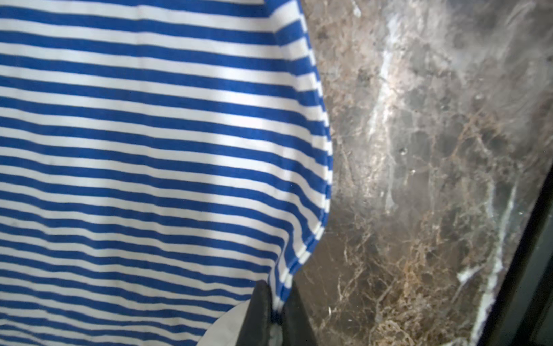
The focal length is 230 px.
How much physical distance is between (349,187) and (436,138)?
0.044m

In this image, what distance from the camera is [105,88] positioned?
10.3 cm

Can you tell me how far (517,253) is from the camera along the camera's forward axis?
0.115m

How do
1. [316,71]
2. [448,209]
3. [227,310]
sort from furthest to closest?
1. [227,310]
2. [448,209]
3. [316,71]

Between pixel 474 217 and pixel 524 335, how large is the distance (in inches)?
2.83

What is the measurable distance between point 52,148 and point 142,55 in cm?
6.7

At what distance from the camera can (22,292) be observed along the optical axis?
14.0 cm

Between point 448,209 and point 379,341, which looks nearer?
point 448,209

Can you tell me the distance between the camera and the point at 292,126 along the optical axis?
10.1 cm

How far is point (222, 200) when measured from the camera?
114 mm

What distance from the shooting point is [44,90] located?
0.105 metres

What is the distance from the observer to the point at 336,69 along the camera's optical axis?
98 mm

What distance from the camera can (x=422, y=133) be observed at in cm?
10.3

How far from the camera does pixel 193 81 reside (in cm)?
9.9

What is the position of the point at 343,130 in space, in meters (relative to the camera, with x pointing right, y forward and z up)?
(0.031, 0.105, 0.018)

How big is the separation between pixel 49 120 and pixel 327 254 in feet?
0.499

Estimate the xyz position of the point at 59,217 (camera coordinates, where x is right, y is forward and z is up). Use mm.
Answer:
(-119, 124, -23)

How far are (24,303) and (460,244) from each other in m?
0.253

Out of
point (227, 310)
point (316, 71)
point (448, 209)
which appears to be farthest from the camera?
point (227, 310)

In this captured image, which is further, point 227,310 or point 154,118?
point 227,310

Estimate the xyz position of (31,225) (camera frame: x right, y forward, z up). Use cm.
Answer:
(-13.7, 12.7, -2.8)

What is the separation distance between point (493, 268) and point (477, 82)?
8.8 cm

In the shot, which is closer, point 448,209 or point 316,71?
point 316,71
